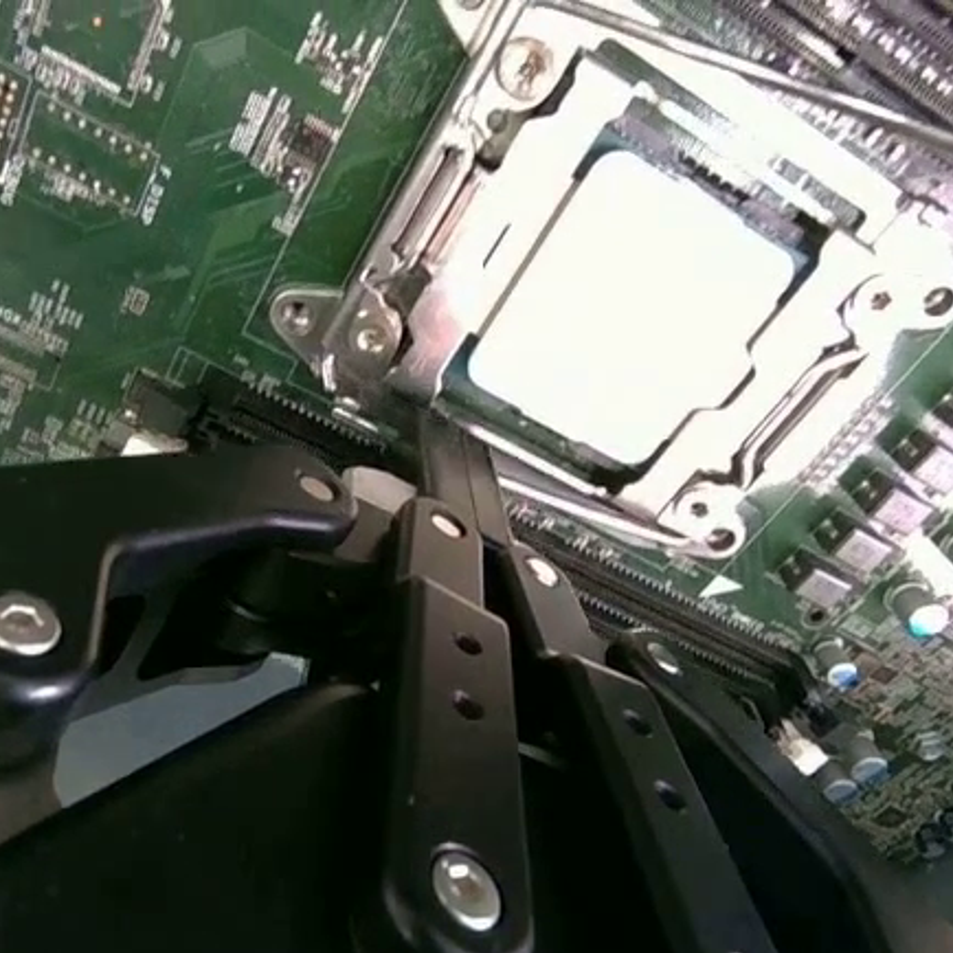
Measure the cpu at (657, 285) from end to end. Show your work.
Real size ≈ 4.4 cm
Opposite edges: (560, 434), (714, 199)
Size in pixels = √((714 − 560)² + (434 − 199)²) = 281 px
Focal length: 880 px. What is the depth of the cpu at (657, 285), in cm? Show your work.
Distance = focal length × real size ÷ size in pixels = 880 × 4.4 ÷ 281 = 13.8 cm
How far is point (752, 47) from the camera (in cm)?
12.6
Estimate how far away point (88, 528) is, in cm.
8.5
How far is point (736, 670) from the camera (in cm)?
19.0
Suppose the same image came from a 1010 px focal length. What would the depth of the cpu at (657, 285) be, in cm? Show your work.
Distance = focal length × real size ÷ size in pixels = 1010 × 4.4 ÷ 281 = 15.8 cm
